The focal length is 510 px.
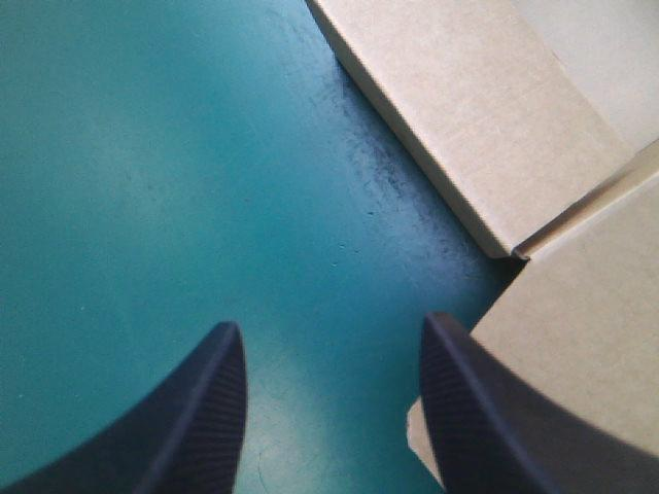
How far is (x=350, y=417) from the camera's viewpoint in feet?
1.122

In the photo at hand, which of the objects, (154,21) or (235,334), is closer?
(235,334)

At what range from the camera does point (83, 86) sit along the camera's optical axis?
1.345ft

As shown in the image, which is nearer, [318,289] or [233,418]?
[233,418]

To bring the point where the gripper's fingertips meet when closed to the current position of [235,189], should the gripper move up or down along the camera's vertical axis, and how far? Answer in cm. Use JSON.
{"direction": "up", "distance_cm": 5.5}

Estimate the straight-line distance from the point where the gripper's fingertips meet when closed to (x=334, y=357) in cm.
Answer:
23.6

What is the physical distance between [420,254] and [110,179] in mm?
242

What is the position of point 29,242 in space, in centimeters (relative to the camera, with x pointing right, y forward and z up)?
(-23.3, 40.5, -1.6)

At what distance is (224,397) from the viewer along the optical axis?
0.322 feet

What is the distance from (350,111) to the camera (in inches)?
14.31

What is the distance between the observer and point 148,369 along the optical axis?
0.371m

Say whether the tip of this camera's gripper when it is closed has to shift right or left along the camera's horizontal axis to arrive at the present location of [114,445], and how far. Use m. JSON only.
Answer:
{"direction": "left", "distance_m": 0.031}

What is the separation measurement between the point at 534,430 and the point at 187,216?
1.102 feet

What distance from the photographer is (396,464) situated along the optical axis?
0.333m

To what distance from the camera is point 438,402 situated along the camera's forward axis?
0.103 meters

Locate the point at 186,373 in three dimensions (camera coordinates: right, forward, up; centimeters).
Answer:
(-2.5, 9.2, -2.7)

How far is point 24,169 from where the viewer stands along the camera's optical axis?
414mm

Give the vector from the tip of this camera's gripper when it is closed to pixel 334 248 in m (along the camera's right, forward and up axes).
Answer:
(0.005, 0.236, 0.013)

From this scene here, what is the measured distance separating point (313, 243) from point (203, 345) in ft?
0.841

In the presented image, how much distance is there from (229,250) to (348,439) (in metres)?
0.154

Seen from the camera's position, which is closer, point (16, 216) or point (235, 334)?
point (235, 334)

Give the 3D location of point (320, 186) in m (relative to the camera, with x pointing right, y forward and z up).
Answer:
(-0.003, 0.362, 0.025)

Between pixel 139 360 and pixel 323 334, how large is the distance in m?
0.138

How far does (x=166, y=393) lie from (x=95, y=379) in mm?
339

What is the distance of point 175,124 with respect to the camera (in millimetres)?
390
